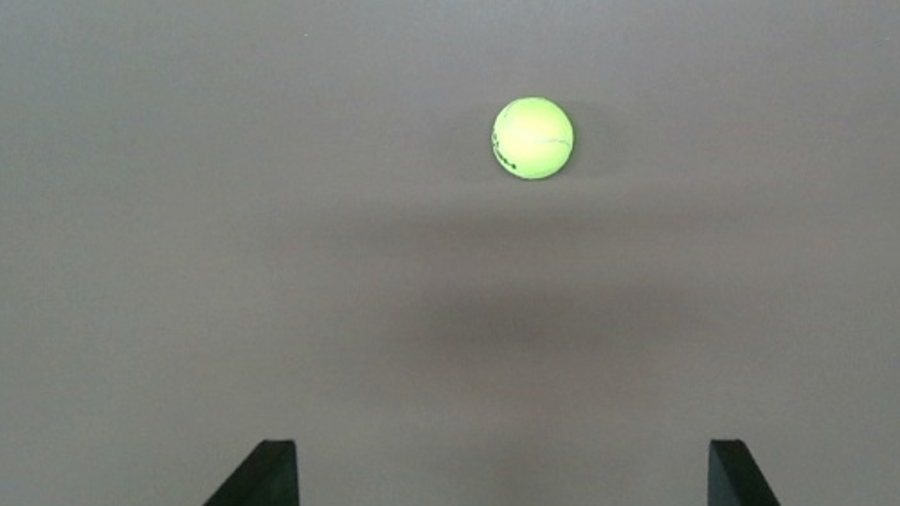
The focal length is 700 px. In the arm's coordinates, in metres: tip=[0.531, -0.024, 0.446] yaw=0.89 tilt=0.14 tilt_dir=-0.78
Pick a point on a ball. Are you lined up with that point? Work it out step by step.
Ball: pixel (533, 139)
Spot straight below the gripper: (542, 155)
Offset right in the picture ≈ -0.006 m
Offset up in the picture ≈ 0.014 m
Picture right, in the arm's axes = (cos(yaw), sin(yaw)) = (cos(0.89), sin(0.89)) = (0.629, 0.777)
Picture up, in the arm's axes = (-sin(yaw), cos(yaw)) = (-0.777, 0.629)
Move = offset right · picture right + offset up · picture up = -0.006 · (0.629, 0.777) + 0.014 · (-0.777, 0.629) = (-0.015, 0.004) m
New position = tip + move = (0.531, -0.024) + (-0.015, 0.004) = (0.516, -0.020) m
Length of the move = √((-0.015)² + 0.004²) = 0.016 m
Lined up (within 0.02 m)? 0.016 < 0.02, so yes
